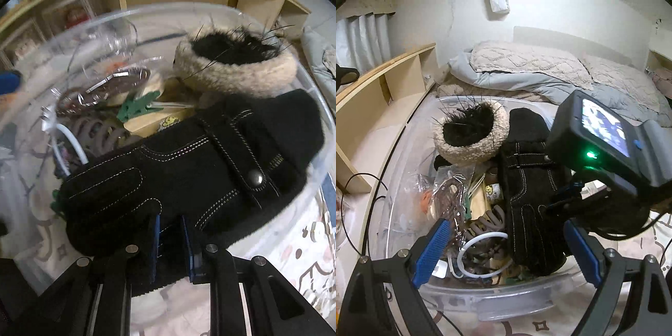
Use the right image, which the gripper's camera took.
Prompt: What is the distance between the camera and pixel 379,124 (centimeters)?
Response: 56.1

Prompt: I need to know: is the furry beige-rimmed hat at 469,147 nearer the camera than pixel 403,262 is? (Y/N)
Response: N

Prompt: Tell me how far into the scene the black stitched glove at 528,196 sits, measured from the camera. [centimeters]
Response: 19.2

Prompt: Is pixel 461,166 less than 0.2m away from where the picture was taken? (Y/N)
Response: N

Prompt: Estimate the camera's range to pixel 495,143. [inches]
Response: 9.6

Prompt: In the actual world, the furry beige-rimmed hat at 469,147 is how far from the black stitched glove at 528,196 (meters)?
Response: 0.116

